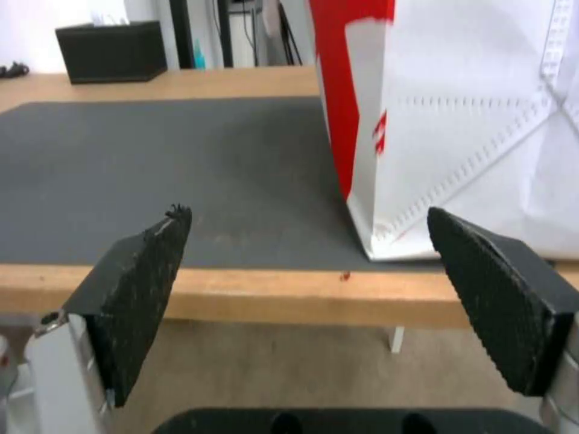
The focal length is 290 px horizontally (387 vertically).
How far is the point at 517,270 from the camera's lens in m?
0.084

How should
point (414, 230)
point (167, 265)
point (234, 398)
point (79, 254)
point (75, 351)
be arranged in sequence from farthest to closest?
point (234, 398) > point (79, 254) > point (414, 230) > point (167, 265) > point (75, 351)

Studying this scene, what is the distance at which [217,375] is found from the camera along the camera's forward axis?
3.693ft

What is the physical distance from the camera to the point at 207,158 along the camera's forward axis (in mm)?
396

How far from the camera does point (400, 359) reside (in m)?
1.143

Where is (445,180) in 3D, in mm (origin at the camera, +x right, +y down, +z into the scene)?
(105, -19, 199)

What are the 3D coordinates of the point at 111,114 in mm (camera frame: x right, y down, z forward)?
(-332, -142, 538)

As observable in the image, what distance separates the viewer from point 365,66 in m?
0.196

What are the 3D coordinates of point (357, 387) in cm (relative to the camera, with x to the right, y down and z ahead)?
(24.3, 47.3, 108.0)

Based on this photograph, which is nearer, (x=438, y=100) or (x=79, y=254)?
(x=438, y=100)

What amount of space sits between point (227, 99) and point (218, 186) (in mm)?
273

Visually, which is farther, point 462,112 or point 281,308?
point 281,308

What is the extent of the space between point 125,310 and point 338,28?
0.189m

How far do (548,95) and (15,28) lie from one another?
1.126 metres

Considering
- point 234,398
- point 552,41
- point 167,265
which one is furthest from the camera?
point 234,398

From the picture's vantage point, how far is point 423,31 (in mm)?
175

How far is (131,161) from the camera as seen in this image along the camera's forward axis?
1.324 feet

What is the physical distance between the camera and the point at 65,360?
7.1 cm

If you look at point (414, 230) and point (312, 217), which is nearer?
point (414, 230)

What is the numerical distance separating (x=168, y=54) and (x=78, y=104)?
44.0 cm

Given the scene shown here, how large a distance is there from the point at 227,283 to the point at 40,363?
0.548 ft

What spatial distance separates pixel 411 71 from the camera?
0.601ft

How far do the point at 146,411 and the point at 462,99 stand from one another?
1204 mm
